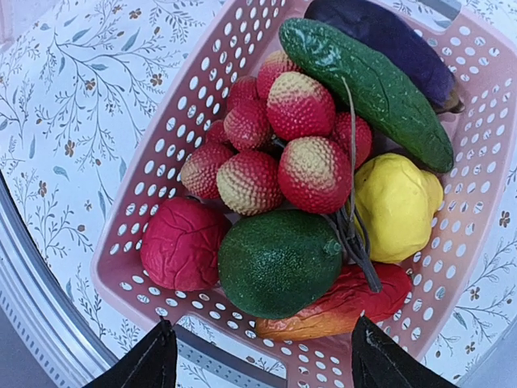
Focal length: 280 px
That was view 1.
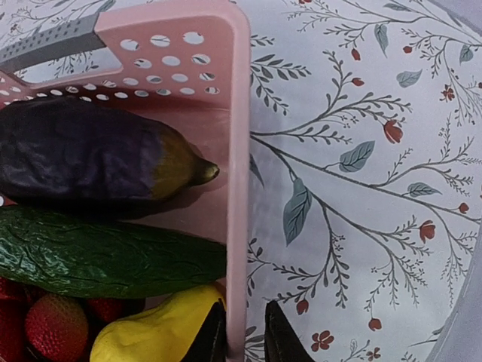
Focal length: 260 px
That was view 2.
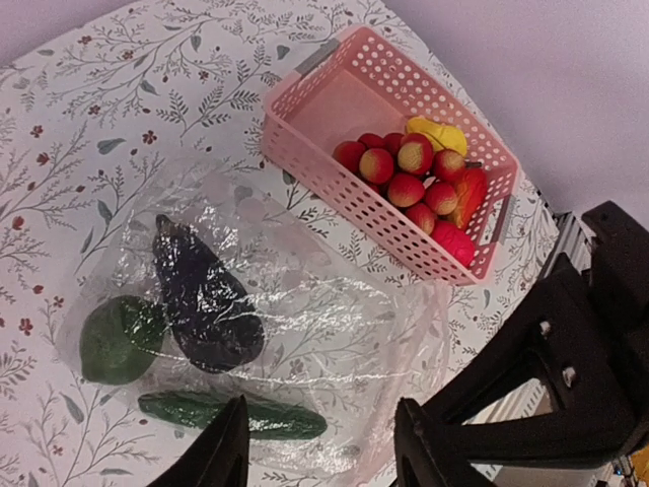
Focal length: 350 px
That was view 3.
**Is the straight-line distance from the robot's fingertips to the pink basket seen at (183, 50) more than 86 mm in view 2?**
Yes.

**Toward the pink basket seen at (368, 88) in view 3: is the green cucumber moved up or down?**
Up.

